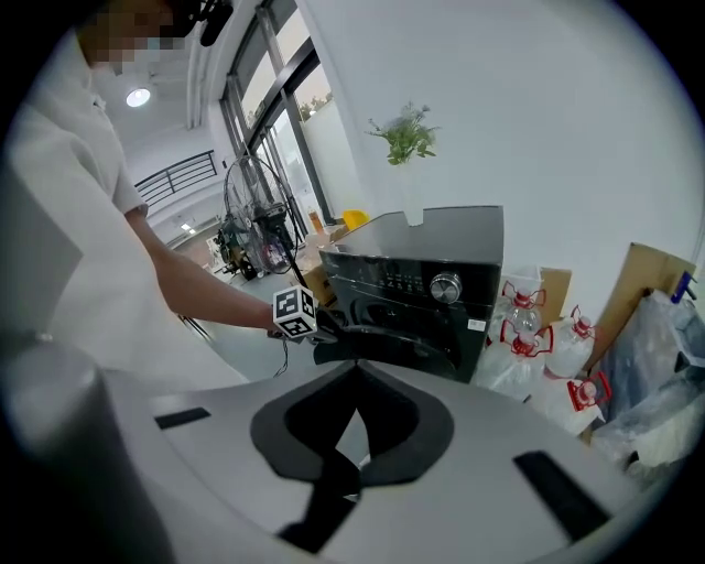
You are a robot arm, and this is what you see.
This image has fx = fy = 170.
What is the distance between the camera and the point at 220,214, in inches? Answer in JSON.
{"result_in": 151}
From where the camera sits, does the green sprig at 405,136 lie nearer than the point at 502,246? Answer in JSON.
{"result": false}
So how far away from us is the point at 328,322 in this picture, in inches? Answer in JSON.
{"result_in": 17}
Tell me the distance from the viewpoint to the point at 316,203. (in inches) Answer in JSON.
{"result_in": 80}
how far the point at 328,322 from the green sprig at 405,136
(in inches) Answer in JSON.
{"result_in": 22}
